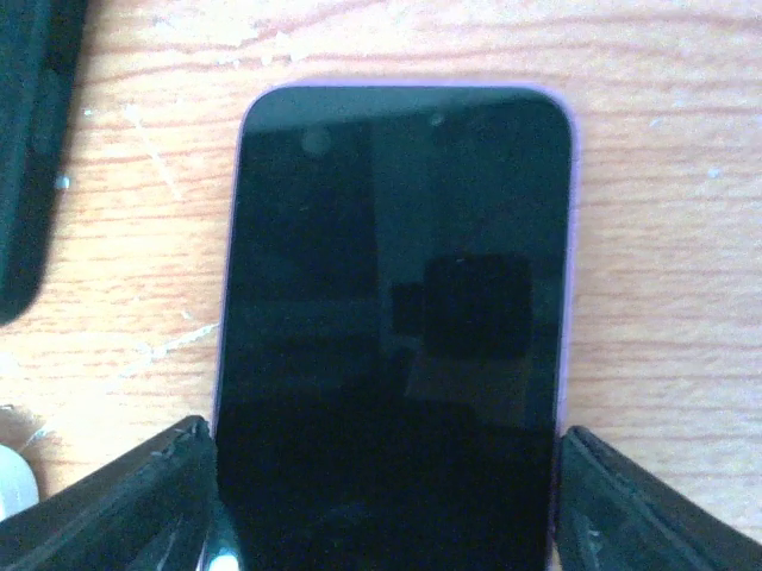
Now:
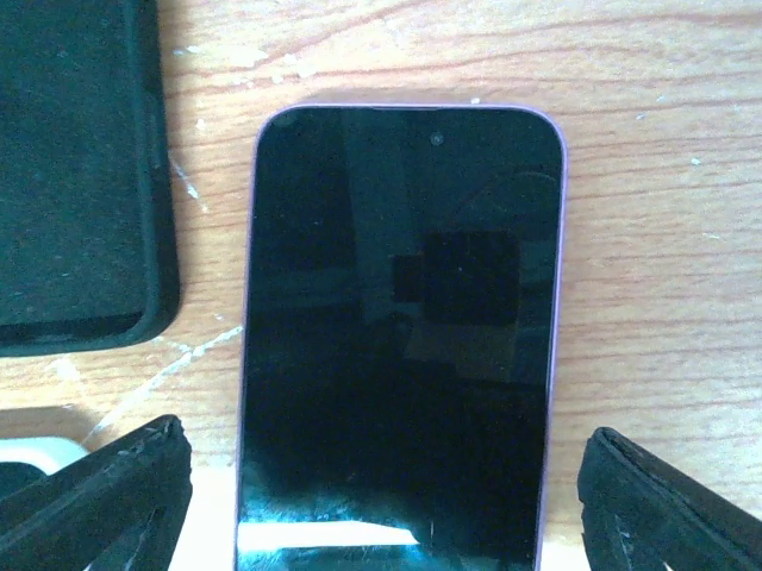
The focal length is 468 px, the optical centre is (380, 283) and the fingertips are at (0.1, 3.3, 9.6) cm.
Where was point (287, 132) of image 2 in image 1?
[274, 113]
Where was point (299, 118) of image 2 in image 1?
[288, 98]
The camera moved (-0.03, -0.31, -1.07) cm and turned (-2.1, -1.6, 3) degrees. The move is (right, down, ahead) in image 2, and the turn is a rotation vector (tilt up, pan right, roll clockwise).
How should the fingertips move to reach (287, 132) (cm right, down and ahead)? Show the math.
In image 1: (274, 113)
Lens distortion: small
With the camera's turn undone = (274, 113) rotated by (2.1, 1.6, -3) degrees = (277, 100)
Parallax in y = 100 - 132 = -32 px
Pixels from centre = 100 - 283 = -183 px
Depth = (focal length * move down - pixels from centre * move ahead) / parallax = (468 * (-0.31) - (-183) * (-1.07)) / (-32) = (-145.08 - 195.81) / (-32) = -340.89 / (-32) = 10.7 cm
Right of the camera = (x - centre x) * depth / focal length = (287 - 380) * 10.7 / 468 = -2.1 cm
Down from the camera = (y - centre y) * depth / focal length = (132 - 283) * 10.7 / 468 = -3.5 cm
From the fingertips = (right, down, depth) - fingertips = (-2.1, -3.5, 10.7) - (0.1, 3.3, 9.6) = (-2.2, -6.8, 1.1) cm
Between the fingers? no
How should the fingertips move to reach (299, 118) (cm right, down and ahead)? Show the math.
In image 1: (288, 98)
Lens distortion: small
With the camera's turn undone = (288, 98) rotated by (2.1, 1.6, -3) degrees = (290, 84)
Parallax in y = 84 - 118 = -34 px
Pixels from centre = 84 - 283 = -199 px
Depth = (focal length * move down - pixels from centre * move ahead) / parallax = (468 * (-0.31) - (-199) * (-1.07)) / (-34) = (-145.08 - 212.93) / (-34) = -358.01 / (-34) = 10.5 cm
Right of the camera = (x - centre x) * depth / focal length = (299 - 380) * 10.5 / 468 = -1.8 cm
Down from the camera = (y - centre y) * depth / focal length = (118 - 283) * 10.5 / 468 = -3.7 cm
From the fingertips = (right, down, depth) - fingertips = (-1.8, -3.7, 10.5) - (0.1, 3.3, 9.6) = (-1.9, -7.0, 0.9) cm
Between the fingers? no
